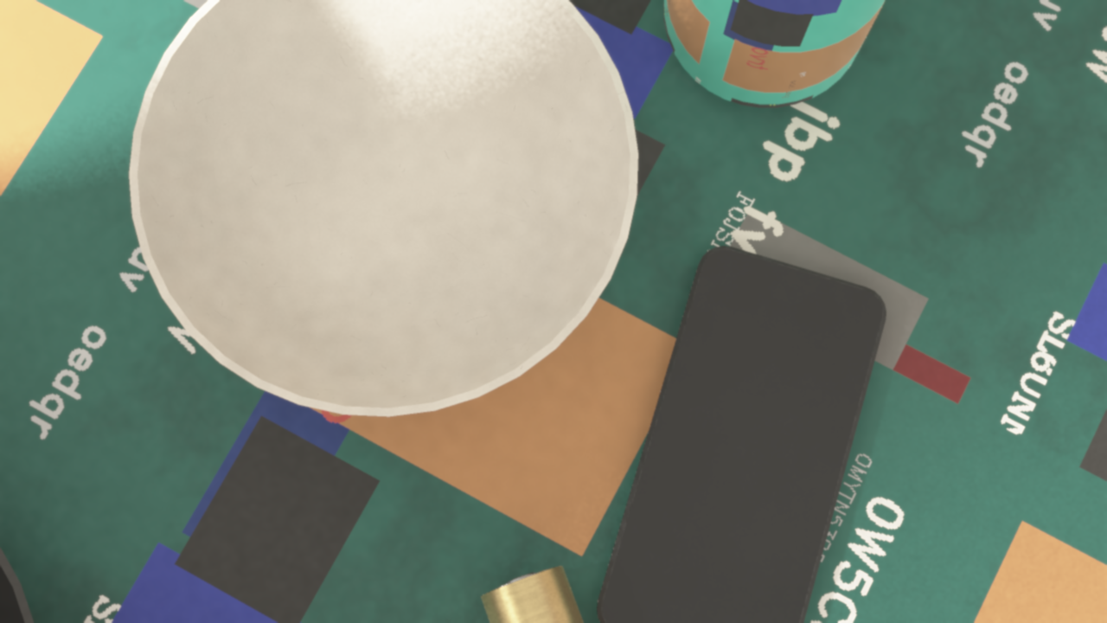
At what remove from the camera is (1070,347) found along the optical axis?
613 millimetres

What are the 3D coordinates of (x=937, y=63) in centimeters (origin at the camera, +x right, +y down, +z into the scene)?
(16.1, -10.4, 63.8)

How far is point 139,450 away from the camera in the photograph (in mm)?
605

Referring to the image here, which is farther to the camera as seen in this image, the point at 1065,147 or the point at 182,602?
the point at 1065,147

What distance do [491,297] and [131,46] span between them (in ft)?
0.62

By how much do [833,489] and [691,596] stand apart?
2.73 inches

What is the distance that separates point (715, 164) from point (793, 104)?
0.04 metres

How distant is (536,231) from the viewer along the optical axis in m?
0.61

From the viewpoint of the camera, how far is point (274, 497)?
1.971ft

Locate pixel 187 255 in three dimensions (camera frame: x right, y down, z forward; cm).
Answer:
(-13.9, -2.1, 57.8)

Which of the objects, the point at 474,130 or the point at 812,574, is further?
the point at 474,130

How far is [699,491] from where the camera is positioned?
1.946 feet

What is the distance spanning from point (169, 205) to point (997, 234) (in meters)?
0.33

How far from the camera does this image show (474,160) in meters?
0.62

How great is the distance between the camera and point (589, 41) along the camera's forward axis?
57.2 centimetres

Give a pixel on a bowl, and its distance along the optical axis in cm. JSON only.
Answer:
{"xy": [383, 192], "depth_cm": 62.3}

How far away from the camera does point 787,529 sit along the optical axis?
59.0cm
